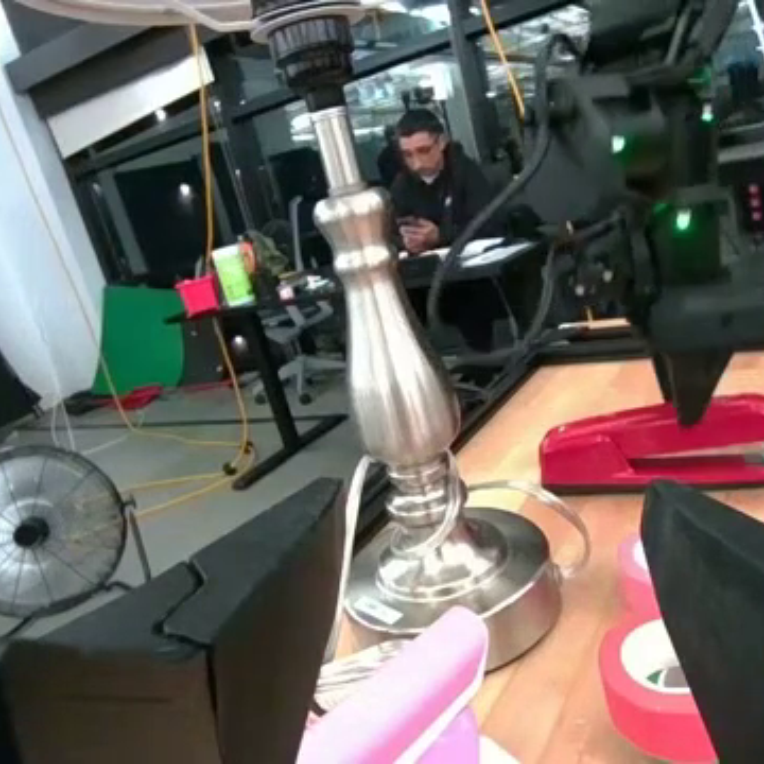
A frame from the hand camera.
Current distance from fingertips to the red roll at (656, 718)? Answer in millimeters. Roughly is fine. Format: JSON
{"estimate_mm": 207}
